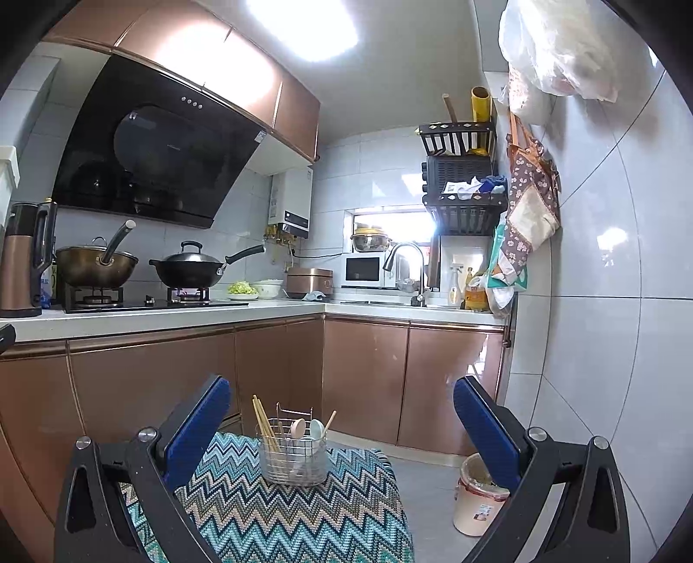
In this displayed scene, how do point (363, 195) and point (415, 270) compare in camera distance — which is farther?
point (363, 195)

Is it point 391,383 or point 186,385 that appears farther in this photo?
point 391,383

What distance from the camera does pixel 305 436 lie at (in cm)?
49.3

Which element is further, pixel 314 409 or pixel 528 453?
pixel 314 409

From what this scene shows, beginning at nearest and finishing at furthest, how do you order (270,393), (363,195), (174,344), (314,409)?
1. (174,344)
2. (270,393)
3. (314,409)
4. (363,195)

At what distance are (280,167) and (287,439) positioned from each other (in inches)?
62.41

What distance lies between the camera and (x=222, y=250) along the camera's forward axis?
1.418 metres

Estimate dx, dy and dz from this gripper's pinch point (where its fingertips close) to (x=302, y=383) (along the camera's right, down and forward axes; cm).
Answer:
(-19.3, 35.8, 110.5)

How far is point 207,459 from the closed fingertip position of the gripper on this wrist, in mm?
605

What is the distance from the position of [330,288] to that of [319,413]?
84.4 centimetres

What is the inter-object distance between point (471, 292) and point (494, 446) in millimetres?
1588

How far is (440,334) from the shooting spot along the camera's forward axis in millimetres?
1127

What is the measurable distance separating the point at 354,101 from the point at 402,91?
34.1cm

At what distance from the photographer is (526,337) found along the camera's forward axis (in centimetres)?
80.5

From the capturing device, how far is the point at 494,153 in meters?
1.048

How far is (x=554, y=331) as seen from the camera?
71.0 cm

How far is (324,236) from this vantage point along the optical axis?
2.005m

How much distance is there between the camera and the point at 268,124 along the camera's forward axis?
1.064 m

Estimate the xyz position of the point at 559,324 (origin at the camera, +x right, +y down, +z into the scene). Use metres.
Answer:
(0.719, 0.076, 0.662)

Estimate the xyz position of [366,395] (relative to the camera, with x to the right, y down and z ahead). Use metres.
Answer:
(0.119, 0.476, 1.289)

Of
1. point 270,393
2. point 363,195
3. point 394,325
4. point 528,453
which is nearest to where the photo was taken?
point 528,453

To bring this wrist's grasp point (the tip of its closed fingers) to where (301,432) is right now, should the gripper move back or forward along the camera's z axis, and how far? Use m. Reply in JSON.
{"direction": "forward", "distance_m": 0.359}

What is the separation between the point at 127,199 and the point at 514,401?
1.759 m

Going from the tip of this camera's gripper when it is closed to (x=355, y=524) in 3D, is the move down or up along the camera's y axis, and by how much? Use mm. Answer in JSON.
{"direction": "down", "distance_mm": 360}

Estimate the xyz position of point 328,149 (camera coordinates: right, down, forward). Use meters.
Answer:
(-0.117, -1.293, 1.993)

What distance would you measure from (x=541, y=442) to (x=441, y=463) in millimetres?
1377

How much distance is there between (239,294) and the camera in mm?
1276
